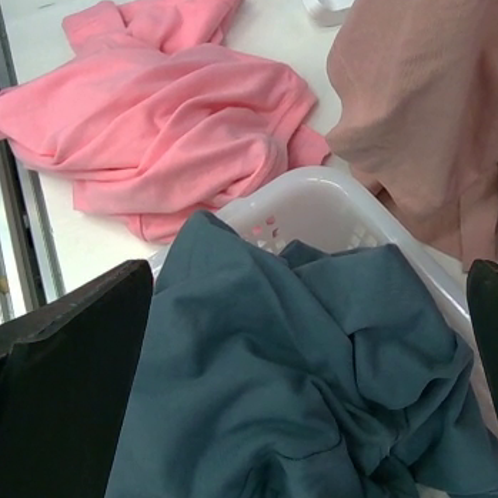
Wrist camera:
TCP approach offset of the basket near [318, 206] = 14.1 cm.
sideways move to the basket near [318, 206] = 0.5 cm right.
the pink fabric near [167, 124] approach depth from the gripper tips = 21.2 cm.
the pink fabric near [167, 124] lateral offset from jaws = 10.0 cm left.
